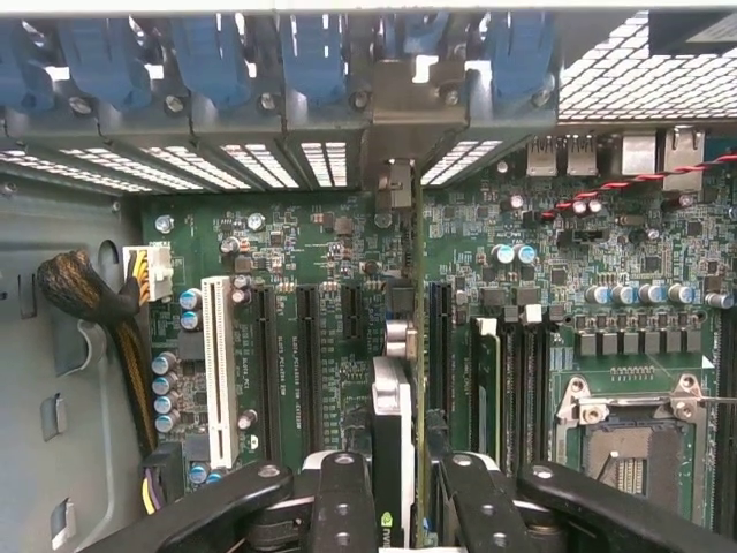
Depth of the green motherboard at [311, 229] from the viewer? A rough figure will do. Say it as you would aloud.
two hundred ten millimetres

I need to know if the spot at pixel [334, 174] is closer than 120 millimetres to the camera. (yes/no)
no

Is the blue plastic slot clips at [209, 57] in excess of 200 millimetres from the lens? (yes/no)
no

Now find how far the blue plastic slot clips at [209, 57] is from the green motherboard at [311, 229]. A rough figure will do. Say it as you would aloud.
one hundred twenty-six millimetres

